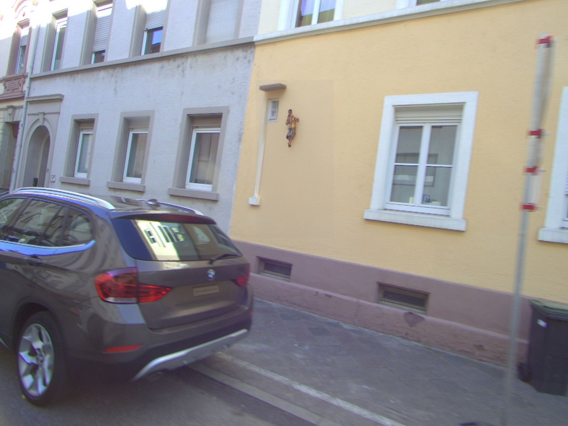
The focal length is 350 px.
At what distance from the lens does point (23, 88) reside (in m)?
12.3

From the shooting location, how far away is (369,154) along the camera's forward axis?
5690mm

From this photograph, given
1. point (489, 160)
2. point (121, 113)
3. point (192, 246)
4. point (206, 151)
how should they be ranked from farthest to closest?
1. point (121, 113)
2. point (206, 151)
3. point (489, 160)
4. point (192, 246)

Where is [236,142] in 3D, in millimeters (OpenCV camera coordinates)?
(-967, -1370, 7182)

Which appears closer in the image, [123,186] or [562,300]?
[562,300]

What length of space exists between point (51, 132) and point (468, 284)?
39.3ft

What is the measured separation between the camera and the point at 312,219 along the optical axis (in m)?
6.13

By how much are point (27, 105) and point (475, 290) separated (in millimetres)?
13993

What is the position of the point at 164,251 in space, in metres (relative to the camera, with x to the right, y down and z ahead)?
(-1.43, 0.45, 4.22)

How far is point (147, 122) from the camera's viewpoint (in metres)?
8.94

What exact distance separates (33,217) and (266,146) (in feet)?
13.7

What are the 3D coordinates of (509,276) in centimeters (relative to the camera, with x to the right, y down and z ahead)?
(299, 81, 453)

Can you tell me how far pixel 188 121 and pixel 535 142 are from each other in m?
7.01

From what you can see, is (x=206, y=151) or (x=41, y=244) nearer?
(x=41, y=244)

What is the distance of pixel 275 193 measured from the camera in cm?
682

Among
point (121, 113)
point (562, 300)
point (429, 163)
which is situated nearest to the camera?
point (562, 300)

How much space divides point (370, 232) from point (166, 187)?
492cm

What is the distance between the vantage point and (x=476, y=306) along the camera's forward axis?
4.63m

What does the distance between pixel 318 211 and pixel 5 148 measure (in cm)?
1274

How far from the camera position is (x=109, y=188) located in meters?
9.21

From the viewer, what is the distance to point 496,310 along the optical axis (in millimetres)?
4512

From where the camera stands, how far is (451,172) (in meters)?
5.60

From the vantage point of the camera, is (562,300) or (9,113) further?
(9,113)
